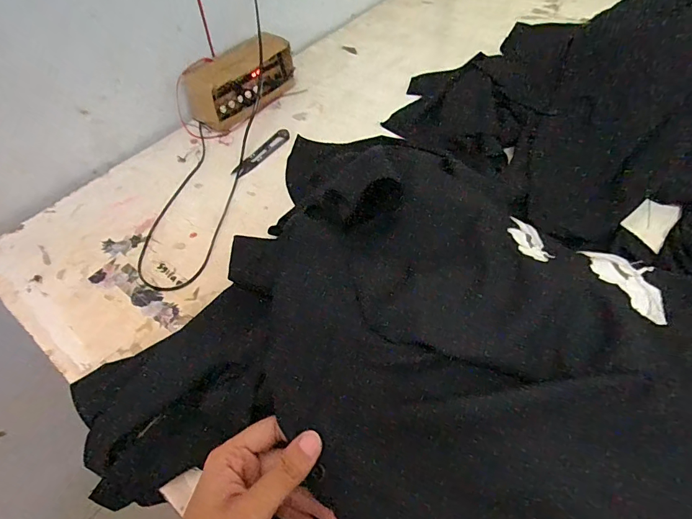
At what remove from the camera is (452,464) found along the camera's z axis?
1.134 ft

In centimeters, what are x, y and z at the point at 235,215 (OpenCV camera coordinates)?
(-14.7, -5.8, 53.6)

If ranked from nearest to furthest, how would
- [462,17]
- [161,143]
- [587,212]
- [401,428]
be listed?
[401,428], [587,212], [161,143], [462,17]

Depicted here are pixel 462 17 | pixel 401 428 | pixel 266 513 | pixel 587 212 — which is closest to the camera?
pixel 266 513

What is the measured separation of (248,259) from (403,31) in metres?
0.656

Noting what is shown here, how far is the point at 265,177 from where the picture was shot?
0.580m

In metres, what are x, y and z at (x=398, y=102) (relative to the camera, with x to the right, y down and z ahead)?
(0.085, -0.259, 0.683)

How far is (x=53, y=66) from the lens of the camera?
496 millimetres

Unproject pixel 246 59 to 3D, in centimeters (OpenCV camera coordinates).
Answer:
(-16.7, -33.1, 67.5)

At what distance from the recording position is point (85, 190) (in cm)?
56.9

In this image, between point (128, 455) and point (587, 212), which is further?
point (587, 212)

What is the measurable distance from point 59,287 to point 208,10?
0.451 metres

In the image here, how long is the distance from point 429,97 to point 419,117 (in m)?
0.050

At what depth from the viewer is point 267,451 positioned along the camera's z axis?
0.280 metres

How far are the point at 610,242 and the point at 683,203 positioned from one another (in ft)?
0.401

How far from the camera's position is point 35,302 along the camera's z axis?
1.528 feet

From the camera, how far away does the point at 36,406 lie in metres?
0.718

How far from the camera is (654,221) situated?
0.506 metres

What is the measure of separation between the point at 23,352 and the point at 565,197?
85.1cm

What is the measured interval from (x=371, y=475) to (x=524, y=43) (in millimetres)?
645

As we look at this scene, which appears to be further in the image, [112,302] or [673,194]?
[673,194]

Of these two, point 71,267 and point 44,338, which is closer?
point 44,338

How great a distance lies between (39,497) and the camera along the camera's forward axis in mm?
801
